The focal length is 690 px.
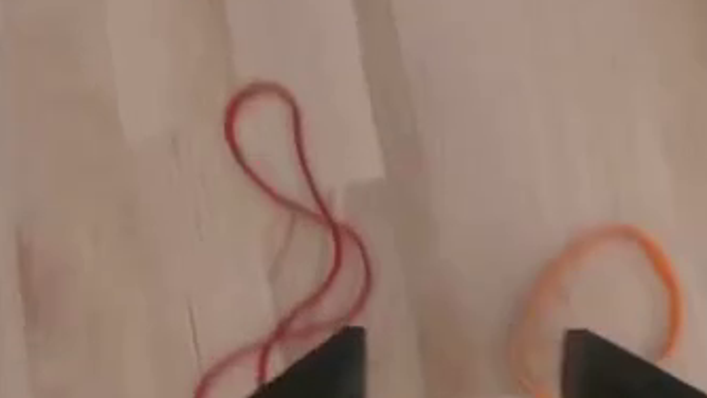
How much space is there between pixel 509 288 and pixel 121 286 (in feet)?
0.445

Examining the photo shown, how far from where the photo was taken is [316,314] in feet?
0.764

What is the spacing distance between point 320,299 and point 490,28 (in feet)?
0.362

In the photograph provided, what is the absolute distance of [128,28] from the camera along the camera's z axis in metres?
0.266

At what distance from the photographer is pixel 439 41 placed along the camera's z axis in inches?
9.50

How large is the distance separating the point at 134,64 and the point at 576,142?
0.532 feet

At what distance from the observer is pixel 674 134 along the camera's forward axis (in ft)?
0.720

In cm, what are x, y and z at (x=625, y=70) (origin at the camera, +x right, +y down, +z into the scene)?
(9.2, -4.3, 22.7)

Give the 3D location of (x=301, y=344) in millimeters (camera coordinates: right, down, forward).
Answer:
(-17, 49, 232)

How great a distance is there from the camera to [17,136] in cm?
26.7

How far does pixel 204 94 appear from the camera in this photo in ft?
0.837

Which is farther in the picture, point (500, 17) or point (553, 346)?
point (500, 17)

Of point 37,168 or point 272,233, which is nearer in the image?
point 272,233

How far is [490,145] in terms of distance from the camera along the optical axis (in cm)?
23.1

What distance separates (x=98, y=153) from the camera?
0.259m

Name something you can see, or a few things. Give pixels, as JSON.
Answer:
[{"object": "orange band", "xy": [600, 310]}]

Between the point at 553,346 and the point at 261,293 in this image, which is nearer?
the point at 553,346

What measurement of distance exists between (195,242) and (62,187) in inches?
2.21
